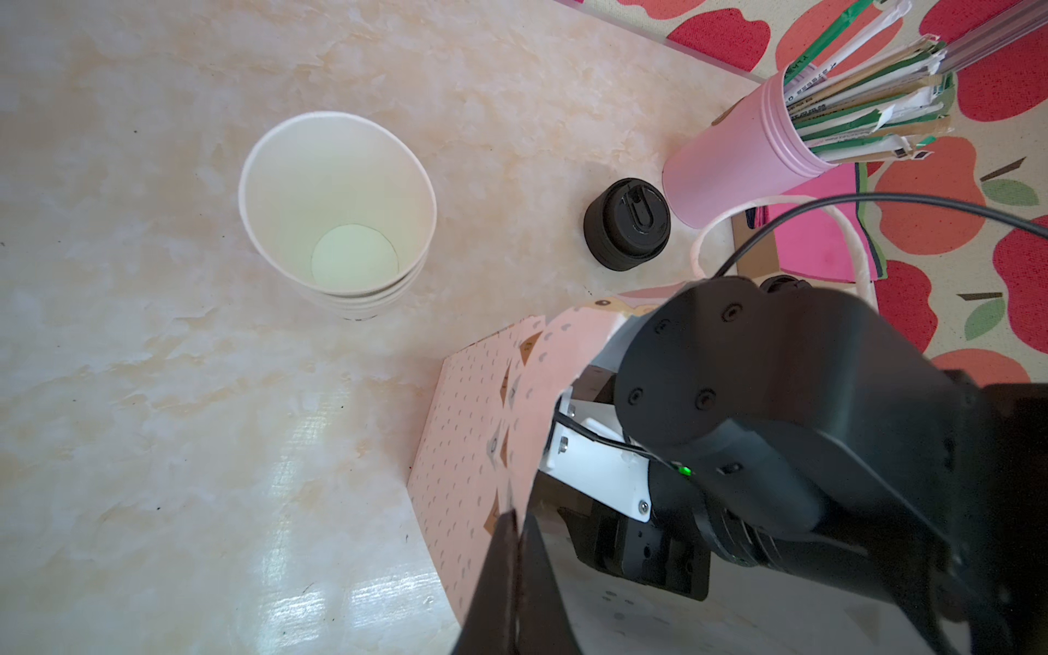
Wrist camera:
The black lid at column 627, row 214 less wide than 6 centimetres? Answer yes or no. no
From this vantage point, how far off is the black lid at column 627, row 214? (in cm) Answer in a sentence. In this image, the depth of the black lid at column 627, row 214 is roughly 38.7 centimetres.
